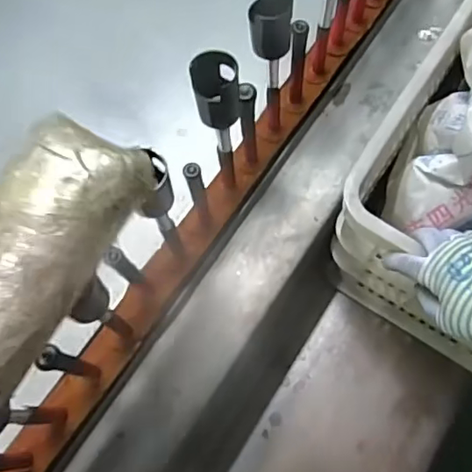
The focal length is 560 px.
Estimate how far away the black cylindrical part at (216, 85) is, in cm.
51.6
